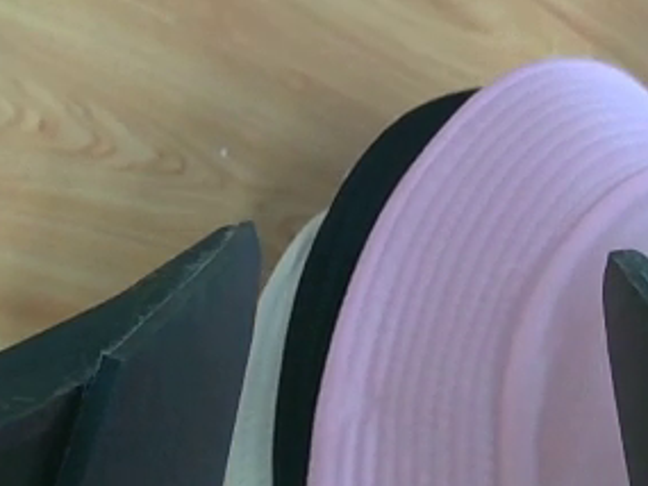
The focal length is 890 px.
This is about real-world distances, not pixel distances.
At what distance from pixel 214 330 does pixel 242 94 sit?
0.904ft

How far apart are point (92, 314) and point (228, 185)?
0.267 meters

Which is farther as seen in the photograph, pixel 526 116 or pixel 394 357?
pixel 526 116

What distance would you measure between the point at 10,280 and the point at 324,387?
122 millimetres

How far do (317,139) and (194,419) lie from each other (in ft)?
0.979

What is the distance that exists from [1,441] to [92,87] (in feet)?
0.967

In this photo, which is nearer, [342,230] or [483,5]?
[342,230]

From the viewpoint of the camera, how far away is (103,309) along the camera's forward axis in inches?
4.38

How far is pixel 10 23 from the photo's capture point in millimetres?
332

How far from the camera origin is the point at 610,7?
23.79 inches

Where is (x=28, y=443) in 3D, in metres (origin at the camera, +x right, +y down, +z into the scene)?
(-0.022, 0.015, 0.072)

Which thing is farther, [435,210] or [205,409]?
[435,210]

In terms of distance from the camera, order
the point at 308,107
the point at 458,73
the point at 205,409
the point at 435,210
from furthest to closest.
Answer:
the point at 458,73 > the point at 308,107 > the point at 435,210 > the point at 205,409

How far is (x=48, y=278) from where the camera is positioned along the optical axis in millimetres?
320

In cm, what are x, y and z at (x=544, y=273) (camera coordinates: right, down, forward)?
(6.0, 0.8, 24.0)

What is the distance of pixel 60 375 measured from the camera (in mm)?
90

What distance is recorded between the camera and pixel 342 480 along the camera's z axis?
24.3cm

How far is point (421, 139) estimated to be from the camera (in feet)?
0.954

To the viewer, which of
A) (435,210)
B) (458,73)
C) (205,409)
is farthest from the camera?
(458,73)

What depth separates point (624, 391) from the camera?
13.0 cm

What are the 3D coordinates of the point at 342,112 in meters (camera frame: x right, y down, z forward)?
(0.009, -0.062, 0.422)

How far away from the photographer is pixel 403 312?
0.839 feet

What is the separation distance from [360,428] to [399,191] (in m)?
0.072
